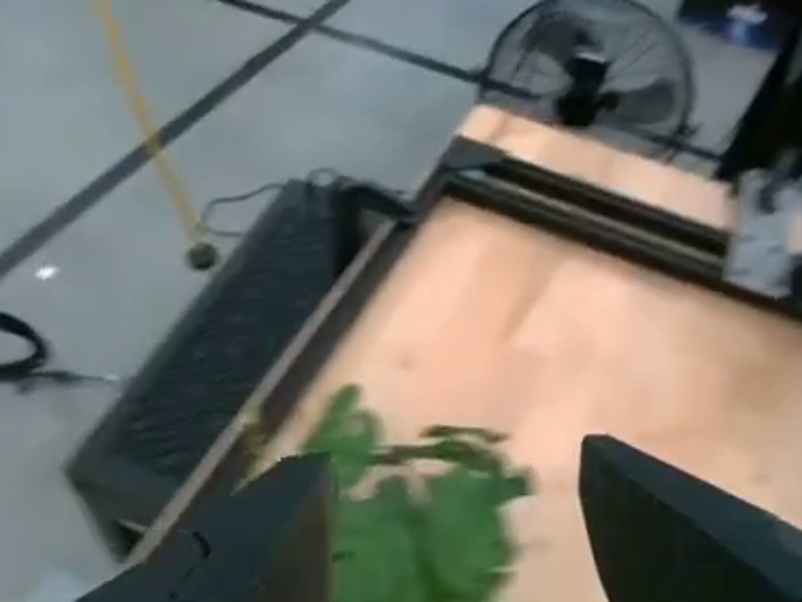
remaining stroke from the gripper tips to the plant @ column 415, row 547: 17 cm
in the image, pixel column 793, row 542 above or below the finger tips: below
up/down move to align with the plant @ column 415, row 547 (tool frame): down: 14 cm
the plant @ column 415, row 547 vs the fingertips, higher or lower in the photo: lower
